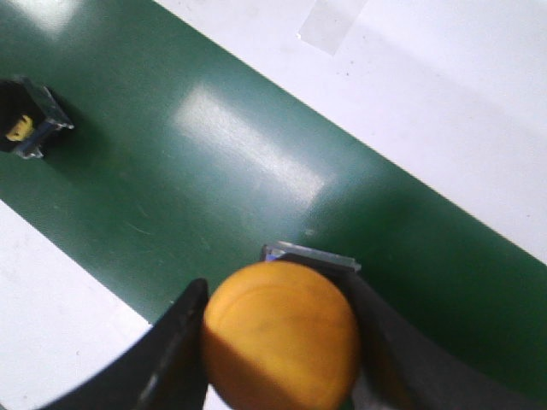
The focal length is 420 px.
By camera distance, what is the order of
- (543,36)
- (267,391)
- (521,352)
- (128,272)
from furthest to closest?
(543,36) > (128,272) > (521,352) > (267,391)

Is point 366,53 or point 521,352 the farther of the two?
point 366,53

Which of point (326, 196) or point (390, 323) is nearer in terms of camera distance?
point (390, 323)

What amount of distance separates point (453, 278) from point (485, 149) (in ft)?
0.357

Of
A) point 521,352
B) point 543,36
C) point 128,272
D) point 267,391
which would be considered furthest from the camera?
point 543,36

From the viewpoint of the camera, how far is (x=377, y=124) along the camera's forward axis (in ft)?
0.930

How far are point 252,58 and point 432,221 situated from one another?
172 millimetres

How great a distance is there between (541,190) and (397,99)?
4.14 inches

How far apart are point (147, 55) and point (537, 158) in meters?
0.244

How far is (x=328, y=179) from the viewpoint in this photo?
215mm

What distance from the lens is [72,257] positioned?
24.1 centimetres

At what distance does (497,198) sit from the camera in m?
0.268

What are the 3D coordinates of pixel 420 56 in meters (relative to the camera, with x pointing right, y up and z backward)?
(0.099, 0.092, -0.280)

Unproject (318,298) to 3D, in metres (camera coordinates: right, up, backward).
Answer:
(0.011, -0.023, -0.093)

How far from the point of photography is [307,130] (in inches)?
8.62

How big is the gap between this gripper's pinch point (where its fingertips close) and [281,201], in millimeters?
108

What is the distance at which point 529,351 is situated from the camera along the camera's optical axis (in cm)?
19.6

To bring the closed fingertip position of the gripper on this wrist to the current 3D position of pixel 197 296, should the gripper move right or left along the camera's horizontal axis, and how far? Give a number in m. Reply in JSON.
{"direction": "left", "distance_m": 0.020}

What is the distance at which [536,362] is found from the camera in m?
0.195

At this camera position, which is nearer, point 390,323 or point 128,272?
point 390,323

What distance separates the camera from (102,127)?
0.243m

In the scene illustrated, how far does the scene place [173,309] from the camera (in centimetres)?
9.4

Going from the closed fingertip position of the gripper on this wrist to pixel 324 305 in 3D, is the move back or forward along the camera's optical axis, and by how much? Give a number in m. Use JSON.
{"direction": "back", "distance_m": 0.024}

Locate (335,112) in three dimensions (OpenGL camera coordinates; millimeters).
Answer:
(44, 57, -289)

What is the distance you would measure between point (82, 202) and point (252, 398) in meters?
0.192

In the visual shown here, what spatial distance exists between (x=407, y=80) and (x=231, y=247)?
0.163 metres

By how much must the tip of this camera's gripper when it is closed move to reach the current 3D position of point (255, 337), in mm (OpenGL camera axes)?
(-6, 2, 26)
